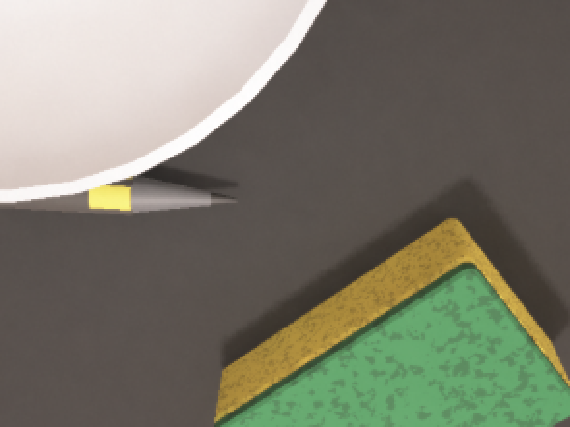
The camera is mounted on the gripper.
Could you estimate how far the sponge near <393, 389> is from the camera in centimeters? 23.2cm
How far back from the lens is the spot at pixel <505, 227> in centimeters? 24.8cm
Between the spot at pixel <64, 360> and the spot at pixel <524, 18>, which is nearer the lens? the spot at pixel <524, 18>
Which is closer: the spot at pixel <103, 170>, the spot at pixel <484, 244>? the spot at pixel <103, 170>
Order the spot at pixel <456, 263> and the spot at pixel <300, 308> by distance to the camera: which is closest? the spot at pixel <456, 263>
